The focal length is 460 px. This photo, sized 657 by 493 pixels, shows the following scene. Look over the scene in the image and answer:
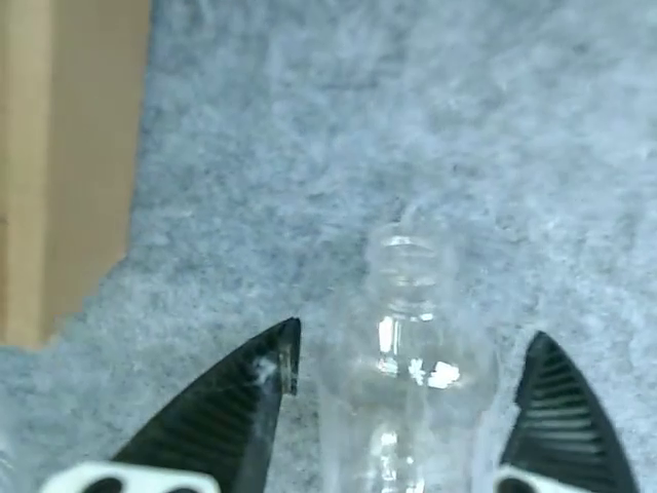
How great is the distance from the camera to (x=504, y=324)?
0.126 m

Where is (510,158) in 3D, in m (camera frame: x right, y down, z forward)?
(0.040, -0.021, 0.108)

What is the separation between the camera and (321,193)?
4.43 inches

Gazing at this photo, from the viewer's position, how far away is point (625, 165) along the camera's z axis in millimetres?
108

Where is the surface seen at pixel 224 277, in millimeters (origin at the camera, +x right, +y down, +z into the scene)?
(-31, 8, 123)

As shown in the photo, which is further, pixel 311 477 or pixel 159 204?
pixel 311 477

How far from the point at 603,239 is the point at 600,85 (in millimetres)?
37

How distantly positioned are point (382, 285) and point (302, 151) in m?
0.041

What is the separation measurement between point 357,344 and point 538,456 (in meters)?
0.060

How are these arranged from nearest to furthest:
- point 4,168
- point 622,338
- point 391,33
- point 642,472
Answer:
point 4,168 < point 391,33 < point 622,338 < point 642,472

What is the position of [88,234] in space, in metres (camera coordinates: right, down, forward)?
(-0.049, -0.002, 0.091)

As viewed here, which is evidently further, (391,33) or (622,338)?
(622,338)

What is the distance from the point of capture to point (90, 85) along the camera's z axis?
3.01 inches

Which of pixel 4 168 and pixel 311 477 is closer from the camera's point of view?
pixel 4 168

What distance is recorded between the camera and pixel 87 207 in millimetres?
87

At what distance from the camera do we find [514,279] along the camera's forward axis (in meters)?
0.120

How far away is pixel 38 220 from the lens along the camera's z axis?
0.236 feet

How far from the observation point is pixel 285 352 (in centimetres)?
10.8

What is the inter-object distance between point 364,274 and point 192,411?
5.3 centimetres

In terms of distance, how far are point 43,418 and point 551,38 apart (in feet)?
0.576

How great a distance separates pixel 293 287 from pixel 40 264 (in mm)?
61

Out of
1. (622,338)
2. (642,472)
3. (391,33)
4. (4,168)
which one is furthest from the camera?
(642,472)

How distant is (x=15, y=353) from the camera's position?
0.445ft
